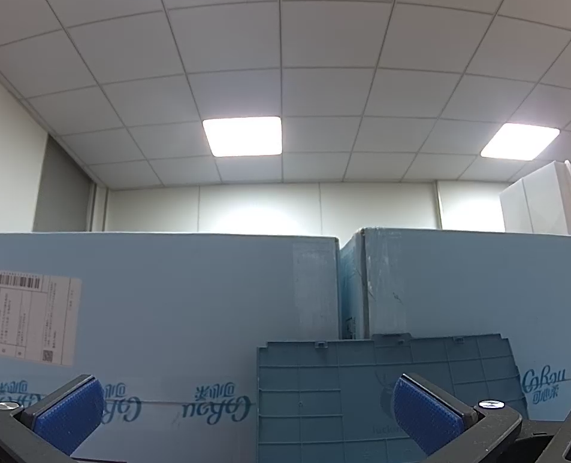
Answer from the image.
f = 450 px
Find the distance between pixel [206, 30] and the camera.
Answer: 230 cm
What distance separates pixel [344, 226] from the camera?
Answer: 421 cm
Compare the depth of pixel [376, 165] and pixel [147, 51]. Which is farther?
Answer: pixel [376, 165]
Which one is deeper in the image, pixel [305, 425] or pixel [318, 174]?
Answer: pixel [318, 174]
